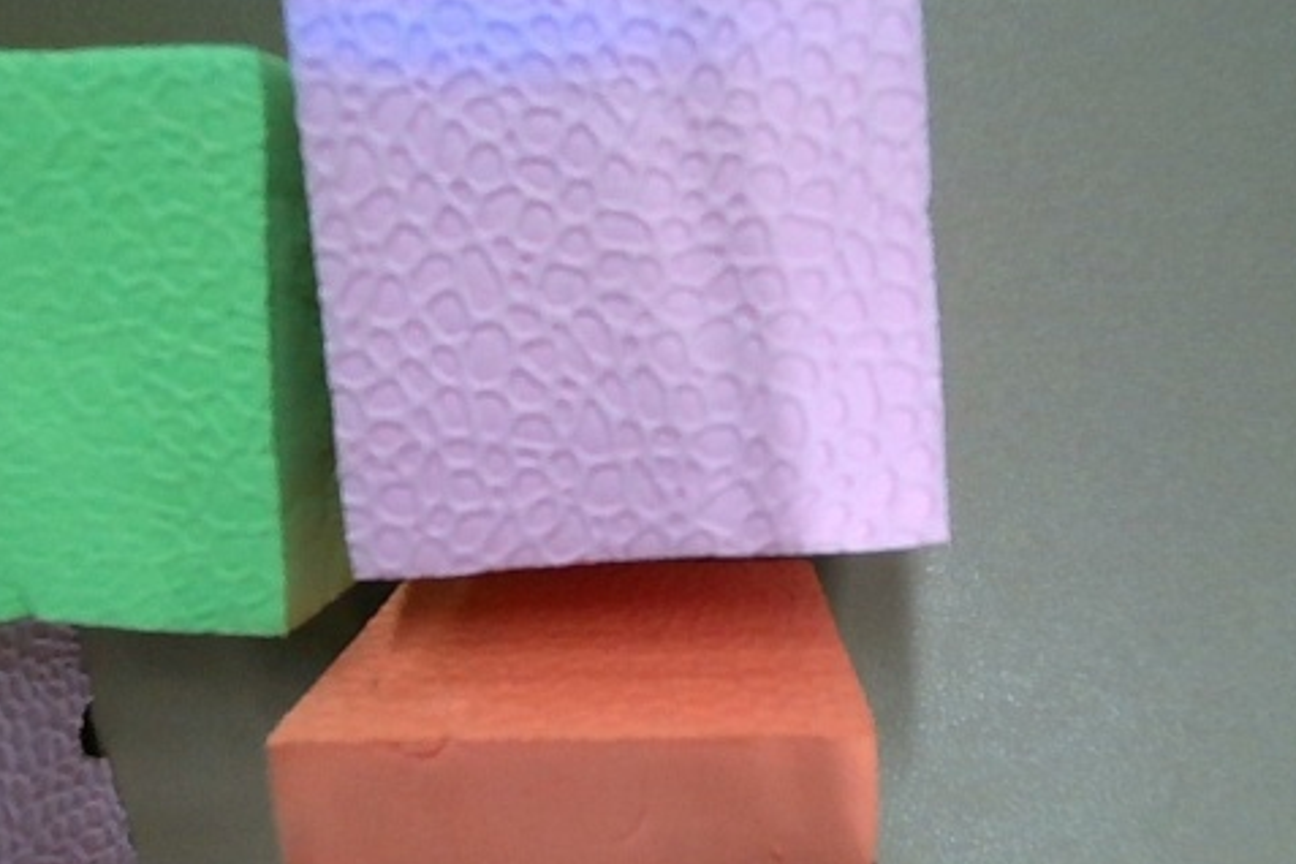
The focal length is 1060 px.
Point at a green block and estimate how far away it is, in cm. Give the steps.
Location: (74, 419)
Endpoints: (80, 52), (80, 620)
Span in the image = 620 − 52 = 568 px
Actual span ≈ 5.9 cm
Distance from the camera = focal length × actual span ÷ span in the image = 1060 × 5.9 ÷ 568 = 11.0 cm
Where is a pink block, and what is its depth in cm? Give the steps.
Location: (618, 183)
Endpoints: (322, 288), (927, 226)
Span in the image = √((927 − 322)² + (288 − 226)²) = 608 px
Actual span ≈ 5.9 cm
Distance from the camera = focal length × actual span ÷ span in the image = 1060 × 5.9 ÷ 608 = 10.3 cm
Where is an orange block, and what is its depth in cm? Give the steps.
Location: (577, 794)
Endpoints: (281, 832), (873, 832)
Span in the image = 873 − 281 = 592 px
Actual span ≈ 5.8 cm
Distance from the camera = focal length × actual span ÷ span in the image = 1060 × 5.8 ÷ 592 = 10.4 cm
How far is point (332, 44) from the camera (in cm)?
10.0
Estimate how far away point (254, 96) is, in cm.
10.5
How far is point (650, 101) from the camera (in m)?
0.101
